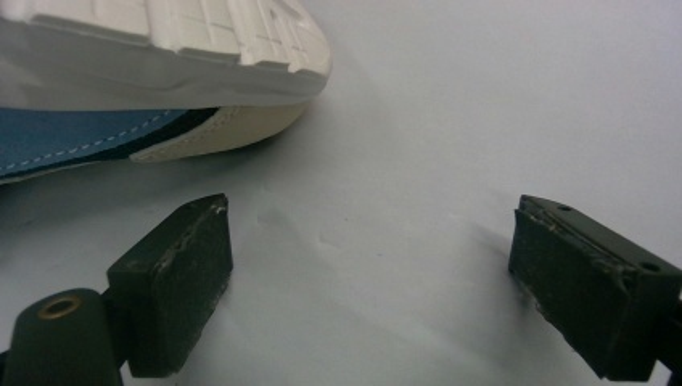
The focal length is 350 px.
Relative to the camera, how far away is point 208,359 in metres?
0.092

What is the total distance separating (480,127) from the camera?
127mm

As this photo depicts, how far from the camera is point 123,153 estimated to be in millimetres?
88

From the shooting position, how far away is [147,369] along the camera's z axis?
0.063m

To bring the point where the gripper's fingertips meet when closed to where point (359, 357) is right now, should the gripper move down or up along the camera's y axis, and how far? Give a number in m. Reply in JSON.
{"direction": "down", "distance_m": 0.037}

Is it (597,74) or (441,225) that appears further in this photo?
(597,74)

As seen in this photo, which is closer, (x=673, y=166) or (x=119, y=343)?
(x=119, y=343)

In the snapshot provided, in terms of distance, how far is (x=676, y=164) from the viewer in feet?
0.393

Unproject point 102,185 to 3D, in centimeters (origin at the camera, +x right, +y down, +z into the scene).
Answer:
(-7.9, -0.2, 11.5)

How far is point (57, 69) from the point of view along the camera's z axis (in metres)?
0.055

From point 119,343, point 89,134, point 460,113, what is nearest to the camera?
point 119,343

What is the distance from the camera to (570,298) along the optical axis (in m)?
0.069

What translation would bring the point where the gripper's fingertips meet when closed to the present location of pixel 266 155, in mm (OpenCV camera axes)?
(-35, -20, 9)

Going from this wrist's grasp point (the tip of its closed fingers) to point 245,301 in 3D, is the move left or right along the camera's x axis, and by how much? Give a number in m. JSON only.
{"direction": "left", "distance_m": 0.036}

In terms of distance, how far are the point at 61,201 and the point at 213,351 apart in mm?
72

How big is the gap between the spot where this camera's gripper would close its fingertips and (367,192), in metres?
0.007

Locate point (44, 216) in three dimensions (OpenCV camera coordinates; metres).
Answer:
(-0.094, 0.008, 0.110)

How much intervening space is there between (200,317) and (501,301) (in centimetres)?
8.0

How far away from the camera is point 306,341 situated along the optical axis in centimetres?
9.4

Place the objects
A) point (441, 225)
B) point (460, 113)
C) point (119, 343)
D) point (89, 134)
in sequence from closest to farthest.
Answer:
point (119, 343)
point (89, 134)
point (441, 225)
point (460, 113)

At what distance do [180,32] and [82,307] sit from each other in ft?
0.164

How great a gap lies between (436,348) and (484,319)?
0.016m

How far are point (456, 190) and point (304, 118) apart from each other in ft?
0.194

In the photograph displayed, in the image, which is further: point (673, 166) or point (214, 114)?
point (673, 166)

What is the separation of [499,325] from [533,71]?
0.102 metres

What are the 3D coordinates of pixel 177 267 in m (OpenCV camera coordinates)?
(-0.030, 0.014, 0.065)

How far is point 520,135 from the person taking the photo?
125 millimetres
